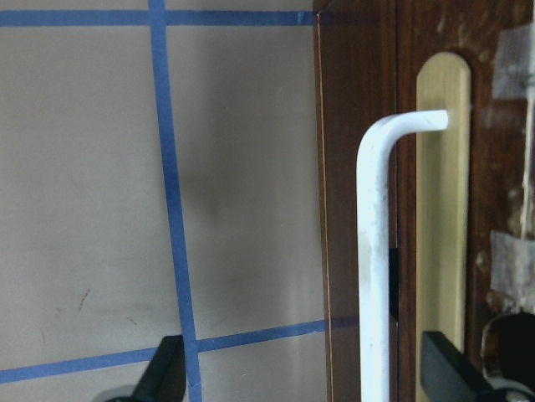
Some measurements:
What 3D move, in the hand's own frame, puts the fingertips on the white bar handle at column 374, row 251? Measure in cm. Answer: right 2.6, up 4.1, back 1.2
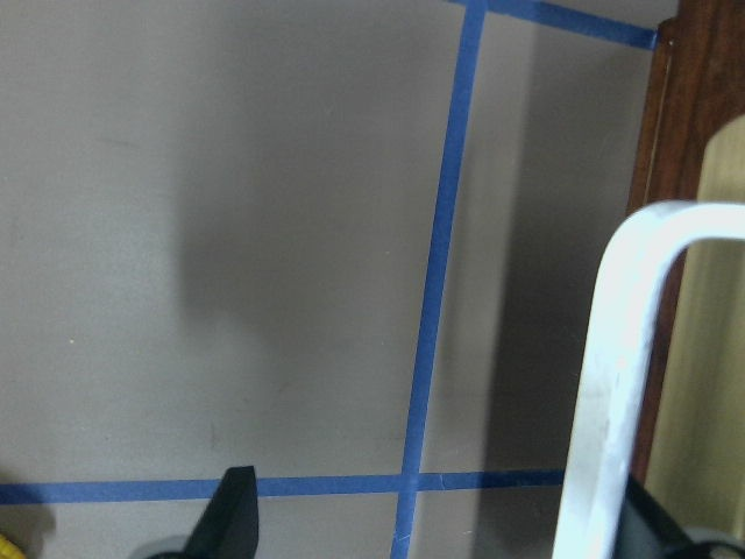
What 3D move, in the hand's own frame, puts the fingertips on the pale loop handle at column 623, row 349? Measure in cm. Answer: right 5.0, up 4.3, back 2.0
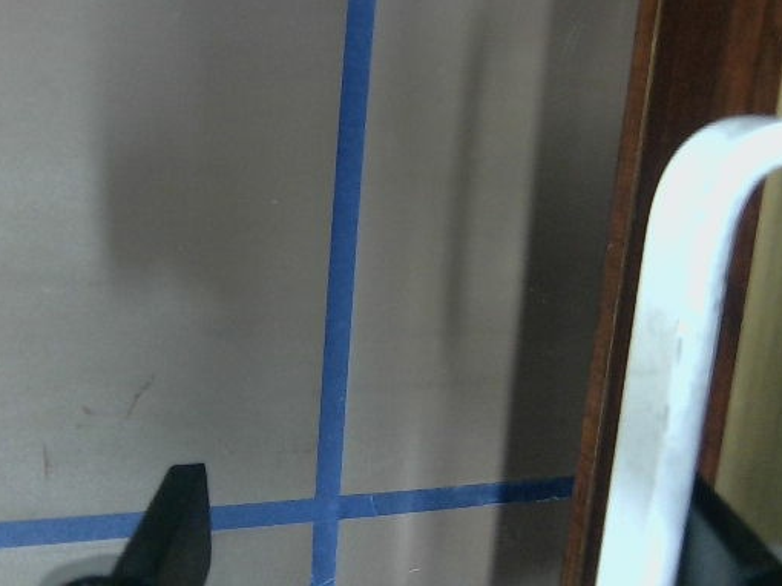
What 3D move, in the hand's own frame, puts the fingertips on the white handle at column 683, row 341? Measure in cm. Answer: right 4.7, up 3.8, back 2.3
